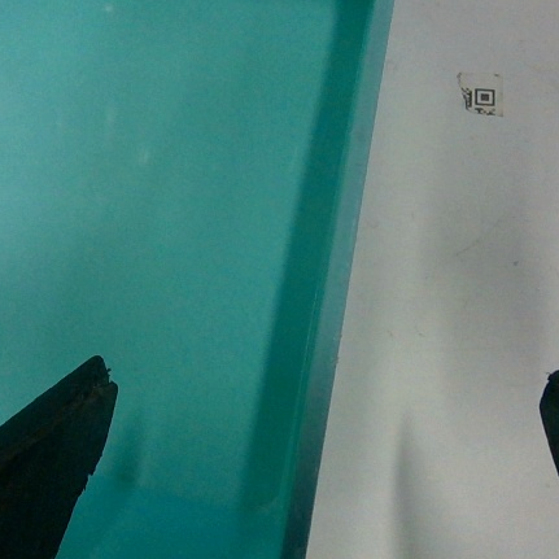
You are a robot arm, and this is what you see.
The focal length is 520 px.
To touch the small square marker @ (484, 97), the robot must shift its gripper 73 mm right, 22 mm up and 140 mm forward.
